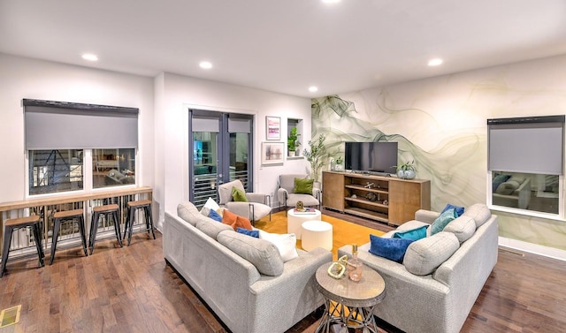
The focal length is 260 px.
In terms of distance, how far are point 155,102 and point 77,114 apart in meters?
1.20

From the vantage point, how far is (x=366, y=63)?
4.05m

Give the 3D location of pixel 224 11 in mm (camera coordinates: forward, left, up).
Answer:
(2479, 557, 1475)

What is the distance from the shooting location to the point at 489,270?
3.12m

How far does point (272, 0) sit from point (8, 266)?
4680 mm

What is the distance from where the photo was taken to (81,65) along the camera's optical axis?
13.5 feet

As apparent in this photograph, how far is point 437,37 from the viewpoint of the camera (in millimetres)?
3102

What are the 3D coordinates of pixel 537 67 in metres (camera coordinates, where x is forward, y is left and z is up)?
(3.83, -3.72, 1.45)

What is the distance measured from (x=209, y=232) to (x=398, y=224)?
3853 millimetres

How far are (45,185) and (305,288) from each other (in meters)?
4.30

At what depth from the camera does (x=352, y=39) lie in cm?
314

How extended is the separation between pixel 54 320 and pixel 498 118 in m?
6.19

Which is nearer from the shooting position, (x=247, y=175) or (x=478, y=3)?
(x=478, y=3)

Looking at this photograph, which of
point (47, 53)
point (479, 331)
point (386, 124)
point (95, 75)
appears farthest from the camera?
point (386, 124)

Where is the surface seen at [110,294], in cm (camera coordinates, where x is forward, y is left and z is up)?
(282, 187, -138)

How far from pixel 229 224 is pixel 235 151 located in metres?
2.86

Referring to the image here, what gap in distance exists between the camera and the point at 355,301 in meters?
1.83

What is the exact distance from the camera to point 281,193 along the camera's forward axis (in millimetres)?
5805

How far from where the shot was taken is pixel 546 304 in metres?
2.67

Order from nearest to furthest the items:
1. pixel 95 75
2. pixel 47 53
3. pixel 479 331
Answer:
pixel 479 331
pixel 47 53
pixel 95 75

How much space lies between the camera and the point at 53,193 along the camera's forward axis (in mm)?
4074

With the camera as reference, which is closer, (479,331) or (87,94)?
(479,331)

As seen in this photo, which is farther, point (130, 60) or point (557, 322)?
point (130, 60)
